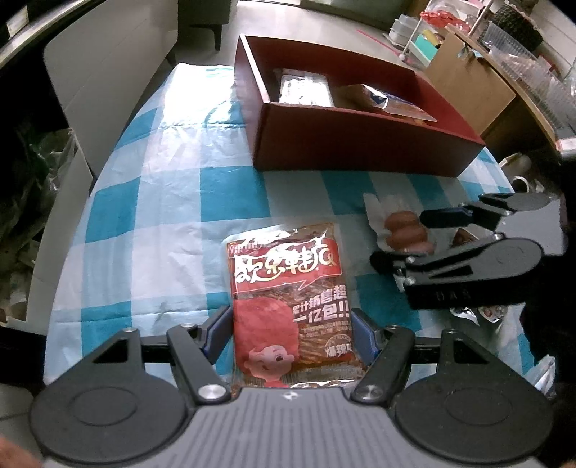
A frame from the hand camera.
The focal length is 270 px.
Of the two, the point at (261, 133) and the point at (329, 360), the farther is the point at (261, 133).
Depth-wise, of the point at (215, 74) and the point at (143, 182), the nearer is the point at (143, 182).
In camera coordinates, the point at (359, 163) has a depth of 24.3 cm.
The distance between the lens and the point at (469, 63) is 53.1 cm.
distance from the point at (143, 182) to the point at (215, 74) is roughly 21.0 cm
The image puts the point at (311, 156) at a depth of 22.2 cm.
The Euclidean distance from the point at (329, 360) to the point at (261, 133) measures 16.1 cm.
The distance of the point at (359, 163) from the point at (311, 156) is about 5.3 cm.
